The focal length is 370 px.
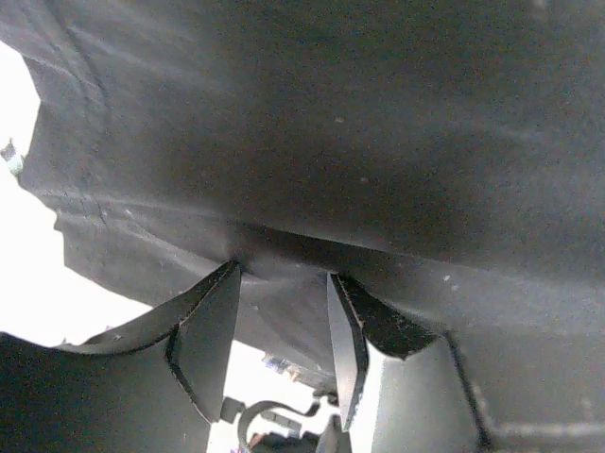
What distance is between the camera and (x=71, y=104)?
127 millimetres

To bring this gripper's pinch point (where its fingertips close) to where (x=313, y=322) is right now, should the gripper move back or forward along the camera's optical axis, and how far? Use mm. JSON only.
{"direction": "forward", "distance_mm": 25}

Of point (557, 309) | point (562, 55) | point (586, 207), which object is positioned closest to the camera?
point (562, 55)

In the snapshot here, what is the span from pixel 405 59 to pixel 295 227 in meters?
0.067

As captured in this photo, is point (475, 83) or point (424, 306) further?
point (424, 306)

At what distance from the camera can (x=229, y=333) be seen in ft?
0.400

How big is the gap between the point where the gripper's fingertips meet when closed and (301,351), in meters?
0.070

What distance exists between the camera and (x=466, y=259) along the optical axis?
0.117 meters

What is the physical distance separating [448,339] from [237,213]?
4.33 inches

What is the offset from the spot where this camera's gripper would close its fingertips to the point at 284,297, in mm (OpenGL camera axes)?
(0, -14, -22)

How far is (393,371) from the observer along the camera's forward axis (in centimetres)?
4.5

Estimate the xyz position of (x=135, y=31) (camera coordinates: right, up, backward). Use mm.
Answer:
(-41, 52, -95)

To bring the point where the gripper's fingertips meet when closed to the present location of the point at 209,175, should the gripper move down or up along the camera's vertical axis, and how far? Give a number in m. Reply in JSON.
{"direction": "up", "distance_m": 0.036}

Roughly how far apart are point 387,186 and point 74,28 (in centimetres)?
9.7

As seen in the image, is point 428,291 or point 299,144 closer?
point 299,144

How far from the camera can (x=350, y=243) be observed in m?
0.128

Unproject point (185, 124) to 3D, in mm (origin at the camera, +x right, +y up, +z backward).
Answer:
(-35, 34, -117)

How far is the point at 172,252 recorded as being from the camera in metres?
0.174

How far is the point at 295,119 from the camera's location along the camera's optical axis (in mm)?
103

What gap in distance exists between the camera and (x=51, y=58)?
0.371ft

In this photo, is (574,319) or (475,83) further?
(574,319)

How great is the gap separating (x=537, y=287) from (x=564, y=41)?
0.247 ft

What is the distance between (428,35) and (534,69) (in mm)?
23

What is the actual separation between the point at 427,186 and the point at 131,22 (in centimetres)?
8.8

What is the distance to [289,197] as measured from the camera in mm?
123

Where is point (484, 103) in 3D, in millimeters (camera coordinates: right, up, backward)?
(44, 29, -85)

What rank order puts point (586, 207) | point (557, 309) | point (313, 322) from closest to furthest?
1. point (586, 207)
2. point (557, 309)
3. point (313, 322)
